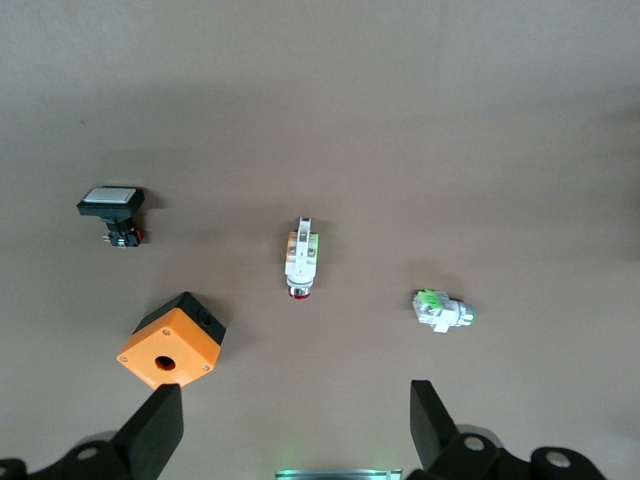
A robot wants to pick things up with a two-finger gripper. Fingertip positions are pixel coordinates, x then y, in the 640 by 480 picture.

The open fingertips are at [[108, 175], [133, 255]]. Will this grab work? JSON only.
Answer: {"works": true}

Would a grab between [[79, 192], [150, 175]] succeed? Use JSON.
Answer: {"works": false, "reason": "slips"}

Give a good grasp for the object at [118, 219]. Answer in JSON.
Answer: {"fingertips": [[91, 216], [153, 205]]}

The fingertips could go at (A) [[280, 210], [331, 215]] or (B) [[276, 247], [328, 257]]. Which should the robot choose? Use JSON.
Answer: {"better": "B", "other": "misses"}

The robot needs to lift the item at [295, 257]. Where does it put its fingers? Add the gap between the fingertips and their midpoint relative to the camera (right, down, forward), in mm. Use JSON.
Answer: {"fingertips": [[277, 252], [325, 258]], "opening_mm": 51, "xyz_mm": [-22, 12, 408]}

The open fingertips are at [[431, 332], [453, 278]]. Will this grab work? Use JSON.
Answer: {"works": true}

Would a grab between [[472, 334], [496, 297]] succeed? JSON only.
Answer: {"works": false, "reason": "misses"}

